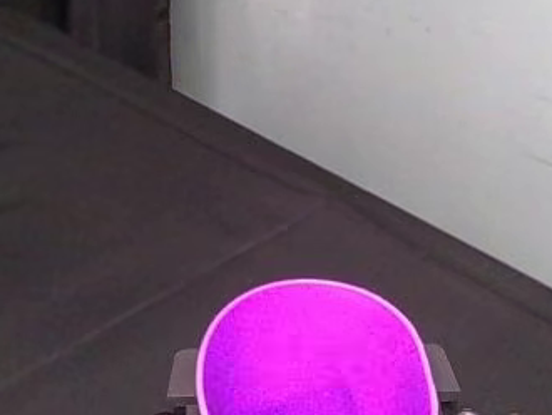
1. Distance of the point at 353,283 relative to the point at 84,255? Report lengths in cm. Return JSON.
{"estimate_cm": 17.5}
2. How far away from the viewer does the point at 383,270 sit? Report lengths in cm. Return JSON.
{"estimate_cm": 43.7}
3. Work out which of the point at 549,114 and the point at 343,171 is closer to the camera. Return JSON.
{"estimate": "point at 549,114"}
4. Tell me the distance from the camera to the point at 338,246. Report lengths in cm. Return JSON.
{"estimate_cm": 45.5}
